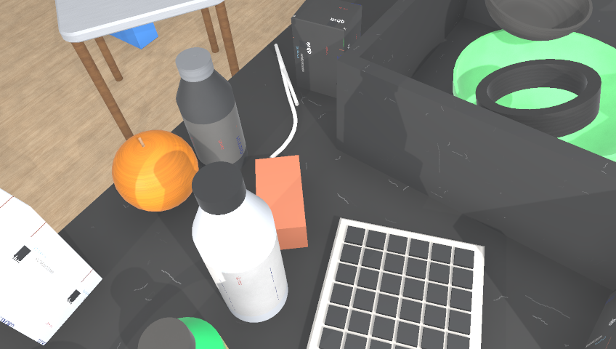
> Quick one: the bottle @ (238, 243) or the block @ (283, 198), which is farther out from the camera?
block
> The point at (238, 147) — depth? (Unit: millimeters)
455
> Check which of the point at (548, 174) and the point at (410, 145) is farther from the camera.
point at (410, 145)
